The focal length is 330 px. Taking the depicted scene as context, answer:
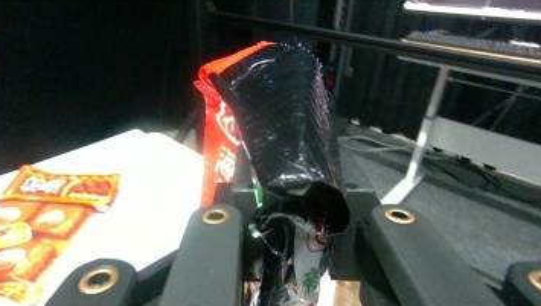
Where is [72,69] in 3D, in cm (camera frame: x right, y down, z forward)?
(-72.1, -30.5, 116.6)

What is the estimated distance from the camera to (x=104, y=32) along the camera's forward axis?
1.224m

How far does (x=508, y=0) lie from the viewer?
1.241 m

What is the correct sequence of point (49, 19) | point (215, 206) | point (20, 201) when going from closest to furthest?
point (215, 206) → point (20, 201) → point (49, 19)

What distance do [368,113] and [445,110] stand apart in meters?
0.554

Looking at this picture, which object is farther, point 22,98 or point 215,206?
point 22,98

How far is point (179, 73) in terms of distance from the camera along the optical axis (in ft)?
5.337

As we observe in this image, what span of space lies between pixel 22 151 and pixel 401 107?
199.7cm

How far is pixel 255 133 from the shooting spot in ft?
0.292

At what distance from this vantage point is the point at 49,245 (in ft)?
1.395

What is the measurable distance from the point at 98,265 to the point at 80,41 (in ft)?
4.417

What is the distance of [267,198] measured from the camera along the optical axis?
0.074 meters

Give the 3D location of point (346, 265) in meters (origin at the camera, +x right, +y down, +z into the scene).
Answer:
(0.019, 0.029, 0.085)

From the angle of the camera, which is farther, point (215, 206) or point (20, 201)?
point (20, 201)

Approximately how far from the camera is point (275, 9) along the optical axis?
145.9 cm

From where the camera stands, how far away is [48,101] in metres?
1.126

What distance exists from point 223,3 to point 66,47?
0.708 metres

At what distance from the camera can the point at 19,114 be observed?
1.057 meters

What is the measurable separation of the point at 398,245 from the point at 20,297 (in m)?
0.453

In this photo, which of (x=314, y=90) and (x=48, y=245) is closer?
(x=314, y=90)

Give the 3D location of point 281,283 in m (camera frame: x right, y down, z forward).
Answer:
(0.003, 0.032, 0.081)

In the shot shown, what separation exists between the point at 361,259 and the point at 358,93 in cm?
230.0

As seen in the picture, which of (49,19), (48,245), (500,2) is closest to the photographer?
(48,245)
